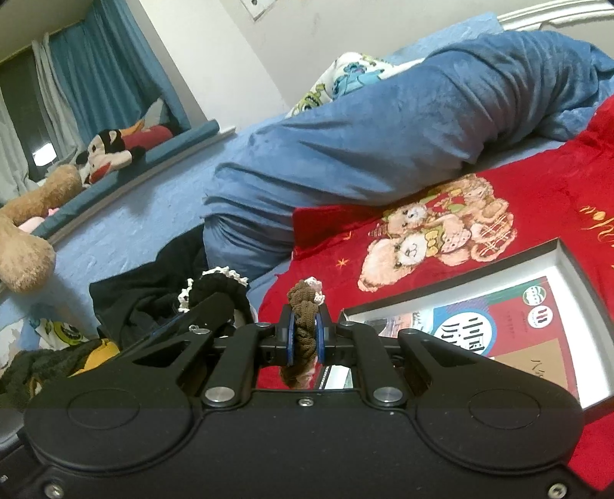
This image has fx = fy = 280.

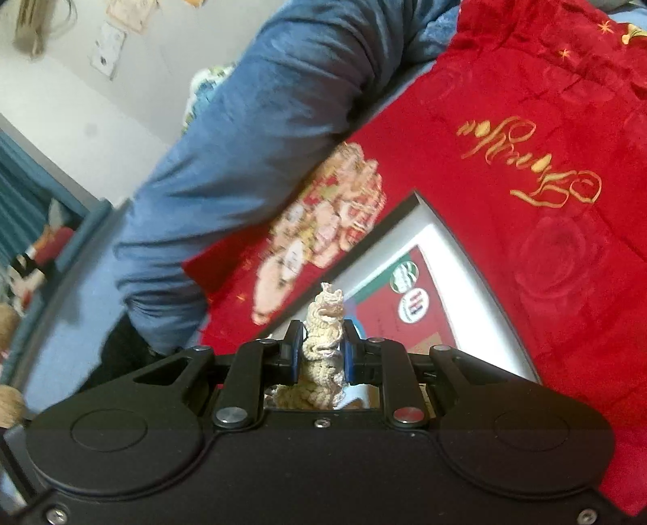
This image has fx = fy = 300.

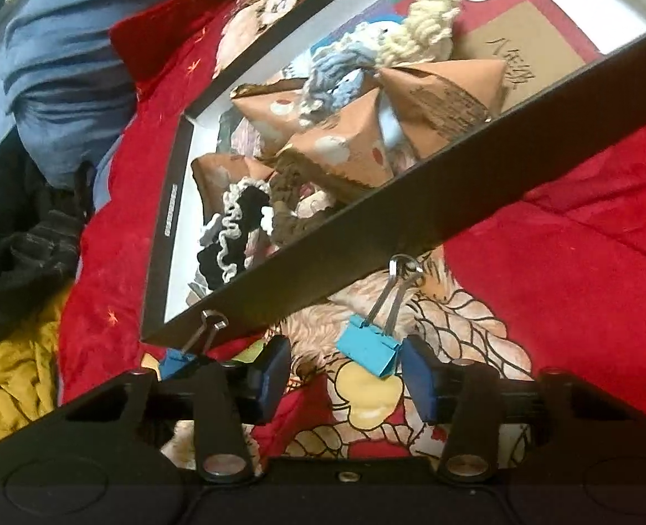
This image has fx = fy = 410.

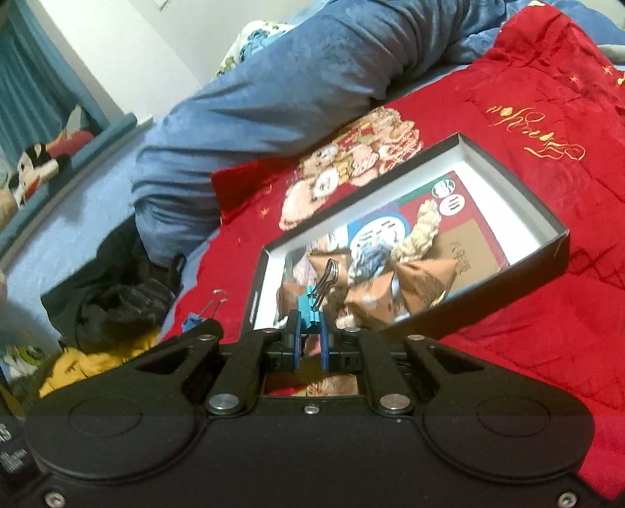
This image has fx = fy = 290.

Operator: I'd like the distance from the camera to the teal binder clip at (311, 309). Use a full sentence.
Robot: The picture puts the teal binder clip at (311, 309) at a depth of 0.127 m.
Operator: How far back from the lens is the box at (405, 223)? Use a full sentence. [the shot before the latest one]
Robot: From the lens, the box at (405, 223) is about 0.152 m away.
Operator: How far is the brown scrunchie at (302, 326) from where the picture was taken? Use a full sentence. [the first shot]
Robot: From where the picture was taken, the brown scrunchie at (302, 326) is about 0.120 m away.
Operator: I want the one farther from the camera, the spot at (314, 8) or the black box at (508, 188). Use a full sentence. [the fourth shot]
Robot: Between the black box at (508, 188) and the spot at (314, 8), the one that lies farther from the camera is the spot at (314, 8).
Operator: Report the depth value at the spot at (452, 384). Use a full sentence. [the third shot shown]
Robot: Measured from the camera, the spot at (452, 384) is 0.089 m away.
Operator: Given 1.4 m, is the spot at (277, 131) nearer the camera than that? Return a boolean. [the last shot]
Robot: True
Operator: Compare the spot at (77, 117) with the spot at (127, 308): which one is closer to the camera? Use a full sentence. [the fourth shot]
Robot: In the comparison between the spot at (77, 117) and the spot at (127, 308), the closer to the camera is the spot at (127, 308).
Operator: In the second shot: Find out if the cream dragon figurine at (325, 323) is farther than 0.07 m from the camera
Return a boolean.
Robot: True
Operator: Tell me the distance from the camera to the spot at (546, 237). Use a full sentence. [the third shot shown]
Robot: The picture puts the spot at (546, 237) at a depth of 0.132 m.
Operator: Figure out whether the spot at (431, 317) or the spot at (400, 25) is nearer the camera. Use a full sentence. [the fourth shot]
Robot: Depth-wise, of the spot at (400, 25) and the spot at (431, 317), the nearer is the spot at (431, 317).
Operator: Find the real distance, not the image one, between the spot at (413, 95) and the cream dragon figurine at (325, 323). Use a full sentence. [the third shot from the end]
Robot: From the spot at (413, 95) to the cream dragon figurine at (325, 323) it is 0.466 m.
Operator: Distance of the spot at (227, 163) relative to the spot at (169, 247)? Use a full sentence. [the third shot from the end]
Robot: The distance of the spot at (169, 247) from the spot at (227, 163) is about 0.234 m.
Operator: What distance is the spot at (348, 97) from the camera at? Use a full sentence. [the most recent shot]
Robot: Judging by eye, the spot at (348, 97) is 0.577 m from the camera.
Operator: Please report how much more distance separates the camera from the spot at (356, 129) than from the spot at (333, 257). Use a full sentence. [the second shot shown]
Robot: Relative to the spot at (333, 257), the spot at (356, 129) is further back by 0.198 m.
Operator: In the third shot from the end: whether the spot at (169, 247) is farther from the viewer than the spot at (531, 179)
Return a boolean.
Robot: True
